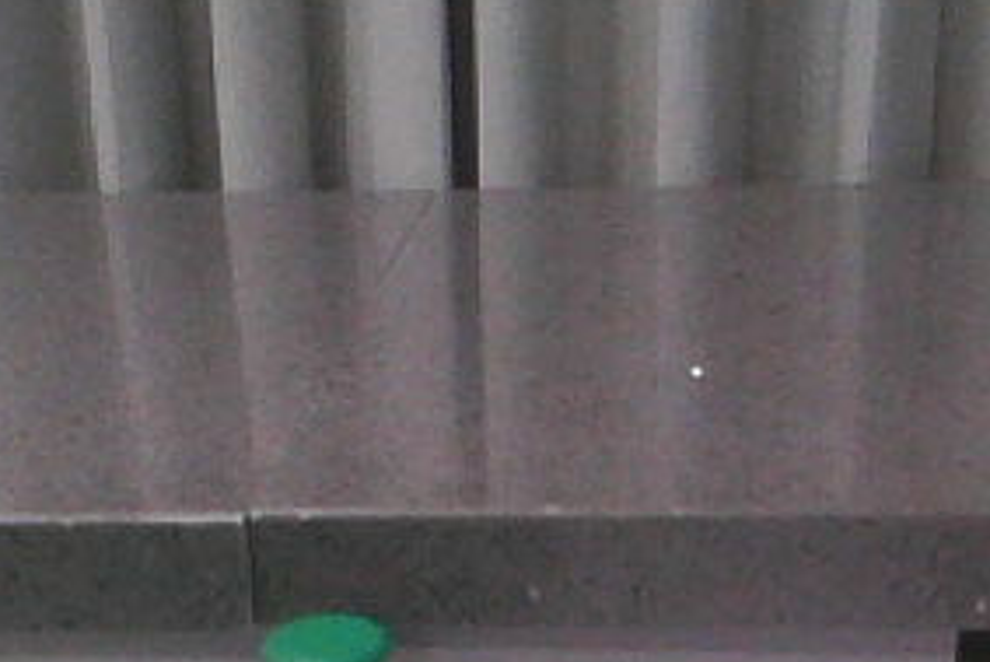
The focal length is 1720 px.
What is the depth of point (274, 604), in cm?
54.9
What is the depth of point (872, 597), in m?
0.53
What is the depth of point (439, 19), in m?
1.10
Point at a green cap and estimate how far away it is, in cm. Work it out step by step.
Location: (330, 649)
Edges: (264, 651), (386, 651)
Apparent span = 386 − 264 = 122 px
True span ≈ 3.5 cm
Depth = focal length × true span ÷ apparent span = 1720 × 3.5 ÷ 122 = 49.3 cm
